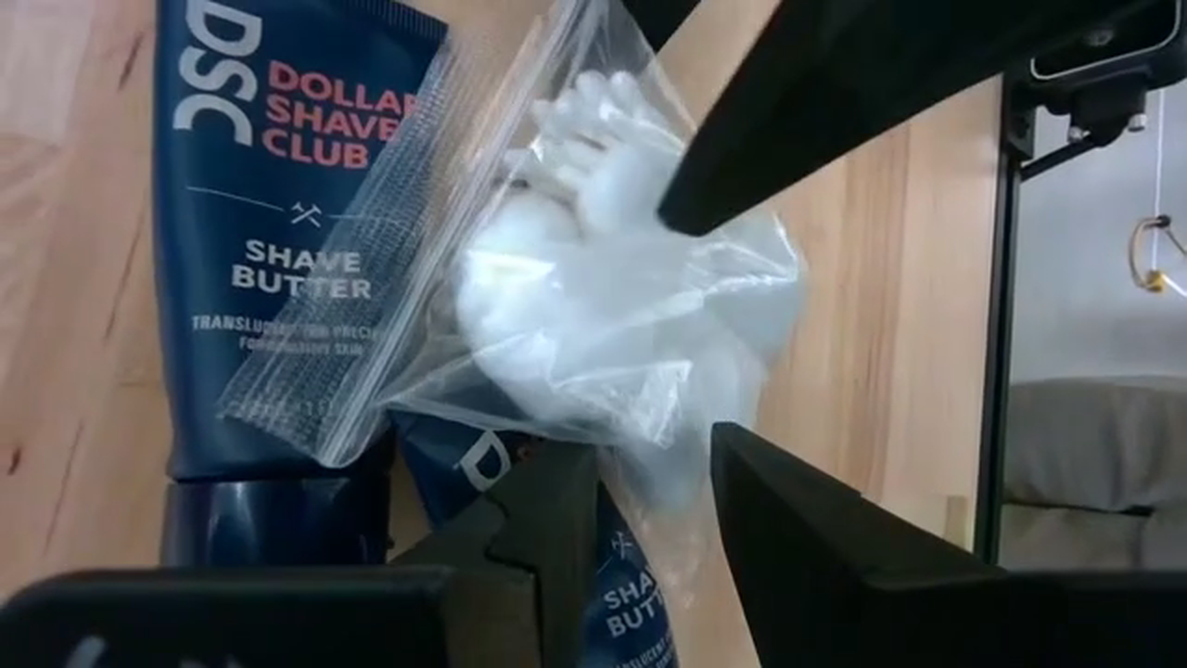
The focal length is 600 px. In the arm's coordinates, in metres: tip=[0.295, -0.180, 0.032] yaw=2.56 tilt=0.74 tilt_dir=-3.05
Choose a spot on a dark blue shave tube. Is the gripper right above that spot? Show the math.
Dark blue shave tube: at (290, 75)
Where the gripper would land: (654, 444)
Gap right in the image: about -0.059 m
Gap up in the image: about 0.061 m
Image right, in the arm's axes = (cos(yaw), sin(yaw)) = (cos(2.56), sin(2.56)) = (-0.836, 0.549)
Image up, in the arm's axes = (-sin(yaw), cos(yaw)) = (-0.549, -0.836)
Move = gap right * image right + gap up * image up = -0.059 * (-0.836, 0.549) + 0.061 * (-0.549, -0.836) = (0.016, -0.083) m
Target = tip + move = (0.295, -0.180) + (0.016, -0.083) = (0.311, -0.263) m
Distance to move = sqrt(0.016^2 + (-0.083)^2) = 0.085 m
Lined up (within 0.02 m)? 0.085 >= 0.02, so no
